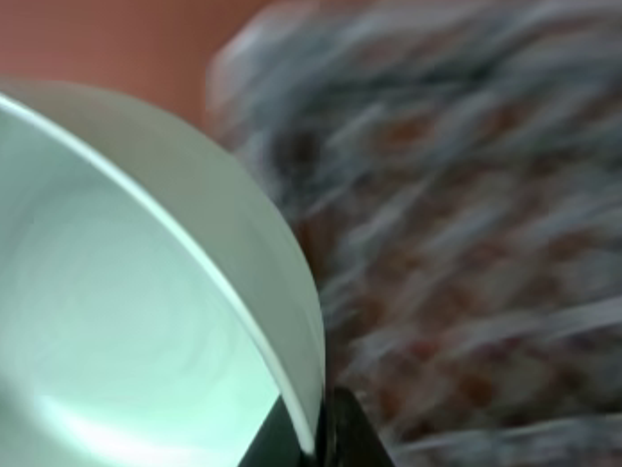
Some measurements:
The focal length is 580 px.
Depth comparison between the spot at pixel (x=345, y=446) and the spot at pixel (x=579, y=18): which is farther?
Answer: The spot at pixel (x=579, y=18).
What is the true 3D distance from the spot at pixel (x=469, y=283) to the spot at pixel (x=579, y=18)? No need to be exact. Don't use digits.
Answer: Sixteen centimetres.
what depth is the spot at pixel (x=2, y=0) at
No need to be exact. Don't use digits.
Answer: Forty-one centimetres.
Quick one: depth of the spot at pixel (x=310, y=455)? No need to be exact. Don't use digits.
Answer: Seven centimetres.
How far into the scene is the spot at pixel (x=469, y=283), counting from the camera? No need to be exact. Don't use digits.
Answer: Thirty-five centimetres.
What distance is the spot at pixel (x=449, y=423) from the camera at? No need to be exact. Don't use digits.
Answer: Thirty-three centimetres.
distance camera the spot at pixel (x=349, y=238)
No need to be exact. Don't use digits.
Answer: Thirty-five centimetres.
The spot at pixel (x=449, y=423) from the spot at pixel (x=349, y=238), distance? No need to be exact. Don't use digits.
Answer: Twelve centimetres.
